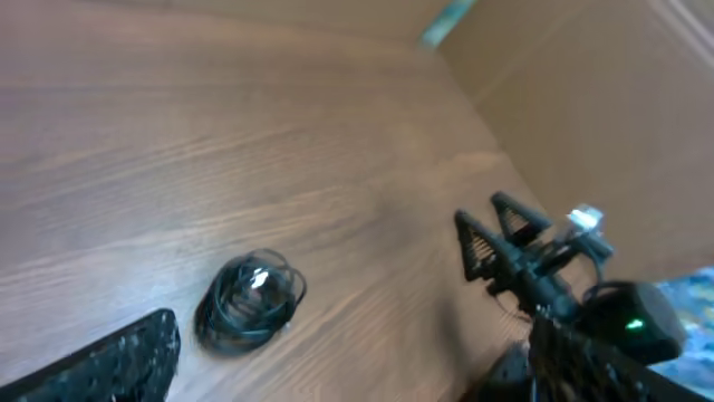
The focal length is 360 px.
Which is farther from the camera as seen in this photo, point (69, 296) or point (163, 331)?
point (69, 296)

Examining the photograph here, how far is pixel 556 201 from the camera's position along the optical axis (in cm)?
93.1

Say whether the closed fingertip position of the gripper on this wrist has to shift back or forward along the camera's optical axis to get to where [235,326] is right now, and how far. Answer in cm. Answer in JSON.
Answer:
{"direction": "forward", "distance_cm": 29.5}

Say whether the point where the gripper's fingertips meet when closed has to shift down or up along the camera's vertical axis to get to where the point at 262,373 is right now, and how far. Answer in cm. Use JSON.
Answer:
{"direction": "down", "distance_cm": 15.8}

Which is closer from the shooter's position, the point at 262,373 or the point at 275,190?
the point at 262,373

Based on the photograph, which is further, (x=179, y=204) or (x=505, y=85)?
(x=505, y=85)

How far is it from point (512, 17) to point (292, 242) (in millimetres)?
820

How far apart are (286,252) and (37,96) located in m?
0.34

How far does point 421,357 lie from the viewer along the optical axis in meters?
0.53

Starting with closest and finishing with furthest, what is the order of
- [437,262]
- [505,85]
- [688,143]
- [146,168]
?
[146,168], [437,262], [688,143], [505,85]

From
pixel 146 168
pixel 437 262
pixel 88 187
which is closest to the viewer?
pixel 88 187

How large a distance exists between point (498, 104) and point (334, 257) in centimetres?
70.1

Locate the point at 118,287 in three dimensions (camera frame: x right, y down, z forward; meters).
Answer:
(-0.245, 0.088, 0.367)

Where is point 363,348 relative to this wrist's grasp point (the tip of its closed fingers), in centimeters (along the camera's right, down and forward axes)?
(0.7, 16.3, 38.8)

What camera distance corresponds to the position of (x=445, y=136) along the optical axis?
0.86m

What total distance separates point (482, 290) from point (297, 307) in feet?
1.23

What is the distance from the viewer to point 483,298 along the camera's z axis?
0.66 meters

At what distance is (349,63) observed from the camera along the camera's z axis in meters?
0.79

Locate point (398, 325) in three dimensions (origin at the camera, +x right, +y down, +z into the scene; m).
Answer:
(0.059, 0.182, 0.533)

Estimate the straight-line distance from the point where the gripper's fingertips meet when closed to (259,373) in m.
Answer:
0.36

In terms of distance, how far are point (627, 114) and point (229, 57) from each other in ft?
2.72

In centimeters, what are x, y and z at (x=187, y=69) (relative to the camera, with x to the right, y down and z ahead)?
(-25.8, -19.9, 54.5)

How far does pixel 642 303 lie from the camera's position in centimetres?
34.4

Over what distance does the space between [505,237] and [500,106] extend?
0.60 meters

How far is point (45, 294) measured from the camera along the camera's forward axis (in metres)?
0.33

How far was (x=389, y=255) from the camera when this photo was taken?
23.13 inches

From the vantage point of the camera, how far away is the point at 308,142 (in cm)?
60.8
